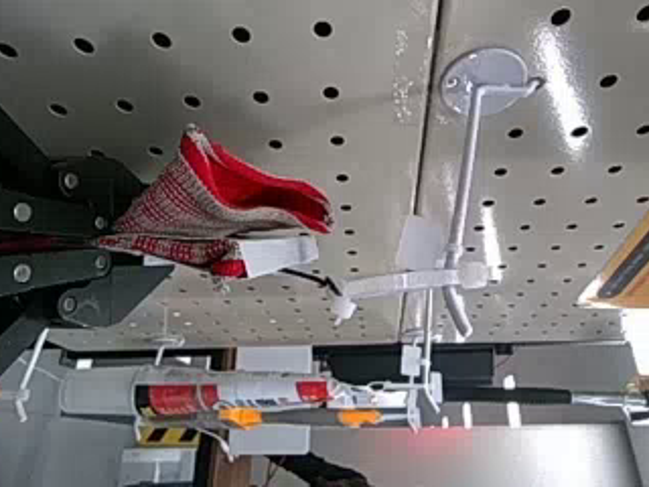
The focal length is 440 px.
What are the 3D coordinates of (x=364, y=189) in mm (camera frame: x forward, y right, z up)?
(236, 22, 29)

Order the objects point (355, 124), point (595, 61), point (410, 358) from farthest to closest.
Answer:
point (410, 358), point (355, 124), point (595, 61)

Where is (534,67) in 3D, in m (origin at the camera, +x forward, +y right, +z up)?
(0.160, 0.079, 0.067)

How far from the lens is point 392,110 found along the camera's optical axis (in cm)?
18.4

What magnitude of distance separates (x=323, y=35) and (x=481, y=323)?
1.173ft

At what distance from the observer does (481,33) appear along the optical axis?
14.9cm

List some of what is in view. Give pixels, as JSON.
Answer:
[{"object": "metal hook", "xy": [465, 183]}, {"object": "thin black tie", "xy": [311, 274]}]

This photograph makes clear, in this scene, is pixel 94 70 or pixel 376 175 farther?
pixel 376 175

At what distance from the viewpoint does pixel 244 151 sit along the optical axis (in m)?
0.212

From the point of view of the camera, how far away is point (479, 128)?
19.1 cm

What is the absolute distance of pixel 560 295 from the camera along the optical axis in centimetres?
36.3

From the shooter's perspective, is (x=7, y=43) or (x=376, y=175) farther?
(x=376, y=175)

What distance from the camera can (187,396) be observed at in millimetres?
292

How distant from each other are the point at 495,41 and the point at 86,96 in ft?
0.530

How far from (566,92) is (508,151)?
0.039 meters

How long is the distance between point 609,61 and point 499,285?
217 millimetres

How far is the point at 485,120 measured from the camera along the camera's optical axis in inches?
7.36

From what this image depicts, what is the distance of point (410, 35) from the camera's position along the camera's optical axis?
0.152 meters
